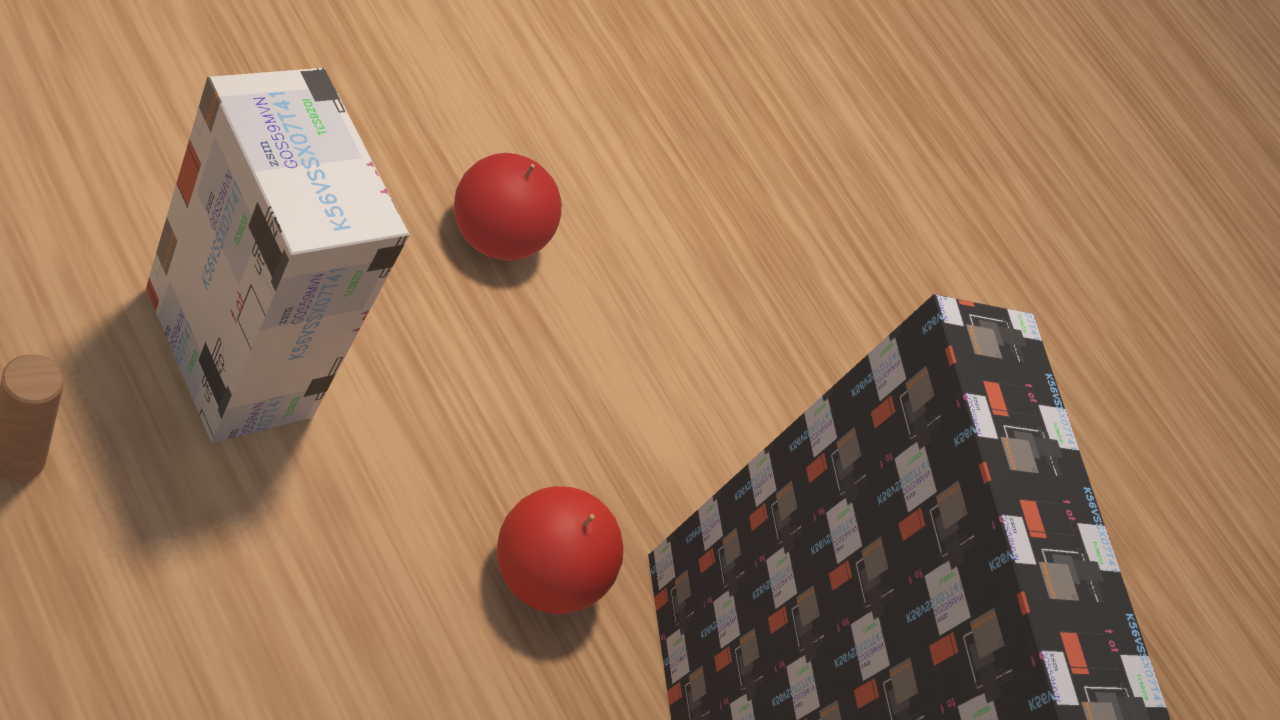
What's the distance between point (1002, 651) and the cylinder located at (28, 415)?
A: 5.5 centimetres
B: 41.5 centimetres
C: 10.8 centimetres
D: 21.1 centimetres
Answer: B: 41.5 centimetres
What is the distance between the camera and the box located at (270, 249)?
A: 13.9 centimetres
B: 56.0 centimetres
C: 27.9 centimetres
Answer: B: 56.0 centimetres
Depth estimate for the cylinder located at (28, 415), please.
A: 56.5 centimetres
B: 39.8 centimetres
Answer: A: 56.5 centimetres
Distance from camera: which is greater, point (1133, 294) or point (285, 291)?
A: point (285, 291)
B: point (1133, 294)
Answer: B: point (1133, 294)
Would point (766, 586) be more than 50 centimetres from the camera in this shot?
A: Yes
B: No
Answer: A: Yes
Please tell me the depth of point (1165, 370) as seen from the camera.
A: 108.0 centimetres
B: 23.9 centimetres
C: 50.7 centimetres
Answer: A: 108.0 centimetres
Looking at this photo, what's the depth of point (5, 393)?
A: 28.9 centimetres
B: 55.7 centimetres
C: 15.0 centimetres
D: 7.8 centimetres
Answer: B: 55.7 centimetres
